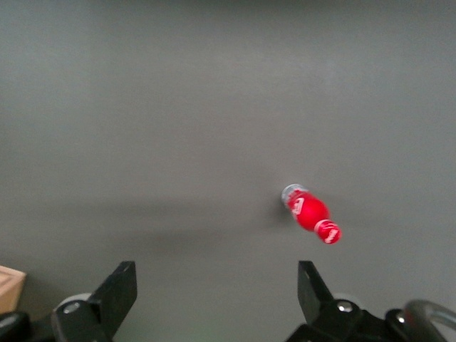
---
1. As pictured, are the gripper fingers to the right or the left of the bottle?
left
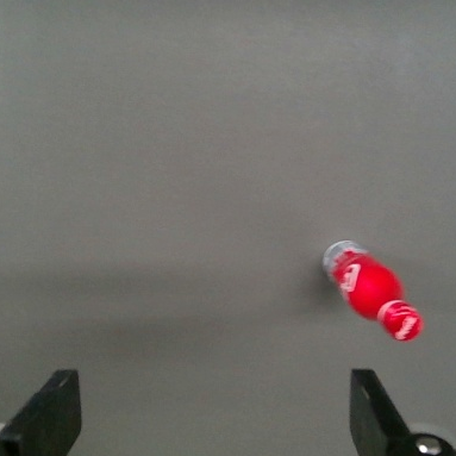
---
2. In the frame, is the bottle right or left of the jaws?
right
